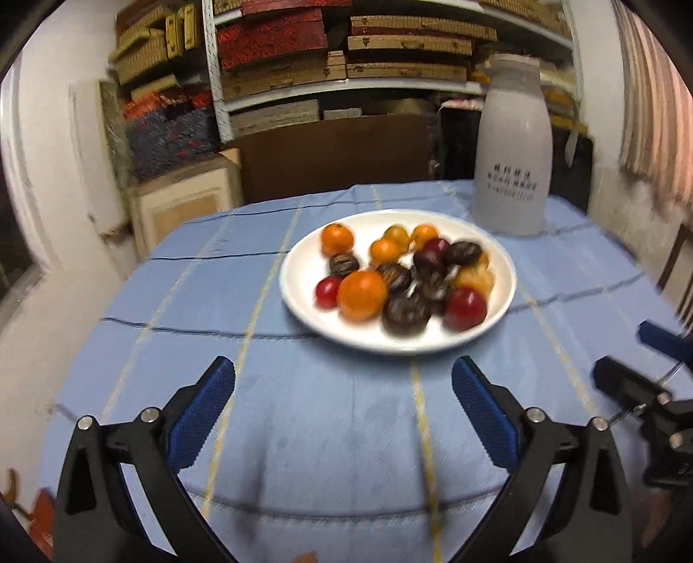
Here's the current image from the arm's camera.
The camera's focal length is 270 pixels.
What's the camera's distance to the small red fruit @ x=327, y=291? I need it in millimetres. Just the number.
258
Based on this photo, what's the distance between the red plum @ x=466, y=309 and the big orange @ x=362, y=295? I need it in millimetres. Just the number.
91
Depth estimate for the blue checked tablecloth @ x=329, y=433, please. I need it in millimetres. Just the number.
173
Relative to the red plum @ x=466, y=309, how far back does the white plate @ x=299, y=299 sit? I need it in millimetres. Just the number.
50
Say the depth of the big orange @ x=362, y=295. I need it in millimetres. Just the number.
231
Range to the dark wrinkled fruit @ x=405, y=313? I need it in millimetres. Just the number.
223
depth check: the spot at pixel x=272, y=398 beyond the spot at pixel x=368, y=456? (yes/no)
Yes
